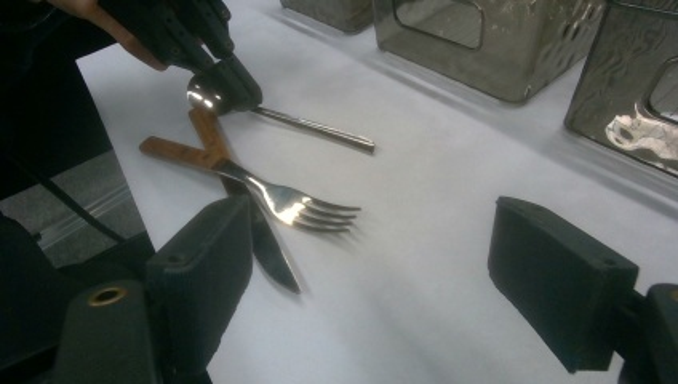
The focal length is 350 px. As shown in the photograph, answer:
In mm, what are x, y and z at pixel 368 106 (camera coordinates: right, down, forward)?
(23, -66, 270)

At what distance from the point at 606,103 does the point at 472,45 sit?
3.59 inches

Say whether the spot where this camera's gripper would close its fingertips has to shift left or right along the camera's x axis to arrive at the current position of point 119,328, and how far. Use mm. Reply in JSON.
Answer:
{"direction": "left", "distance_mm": 42}

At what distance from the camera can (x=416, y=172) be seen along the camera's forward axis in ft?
0.711

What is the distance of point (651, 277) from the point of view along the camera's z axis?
0.498ft

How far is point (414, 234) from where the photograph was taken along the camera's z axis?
0.188m

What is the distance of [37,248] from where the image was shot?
266 mm

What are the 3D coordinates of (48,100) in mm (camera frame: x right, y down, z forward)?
(-919, -292, 1094)

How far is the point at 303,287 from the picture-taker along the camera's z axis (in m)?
0.179

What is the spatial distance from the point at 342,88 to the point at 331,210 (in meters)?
0.129

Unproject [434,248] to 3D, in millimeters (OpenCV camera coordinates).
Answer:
(50, 29, 180)

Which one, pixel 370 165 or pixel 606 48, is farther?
pixel 370 165

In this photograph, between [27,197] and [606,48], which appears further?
[27,197]

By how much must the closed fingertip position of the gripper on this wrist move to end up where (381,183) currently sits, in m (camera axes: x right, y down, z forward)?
(0.018, -0.012, 0.104)

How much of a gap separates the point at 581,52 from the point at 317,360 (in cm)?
26.7

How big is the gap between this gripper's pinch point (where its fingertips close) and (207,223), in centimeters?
5.1

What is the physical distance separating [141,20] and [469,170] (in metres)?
0.226

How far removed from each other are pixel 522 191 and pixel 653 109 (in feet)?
0.227

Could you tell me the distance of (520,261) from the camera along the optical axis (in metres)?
0.085

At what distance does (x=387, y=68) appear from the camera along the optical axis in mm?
301

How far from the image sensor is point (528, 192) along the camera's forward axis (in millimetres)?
192

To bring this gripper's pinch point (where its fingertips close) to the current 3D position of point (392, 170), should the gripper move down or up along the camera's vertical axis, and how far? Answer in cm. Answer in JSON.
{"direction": "up", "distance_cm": 2.0}

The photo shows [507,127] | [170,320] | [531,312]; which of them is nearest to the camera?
[170,320]

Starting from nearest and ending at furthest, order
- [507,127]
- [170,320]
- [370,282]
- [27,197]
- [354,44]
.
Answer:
[170,320] < [370,282] < [507,127] < [354,44] < [27,197]

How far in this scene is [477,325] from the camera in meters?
0.152

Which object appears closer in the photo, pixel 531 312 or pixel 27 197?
pixel 531 312

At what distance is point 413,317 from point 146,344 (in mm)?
131
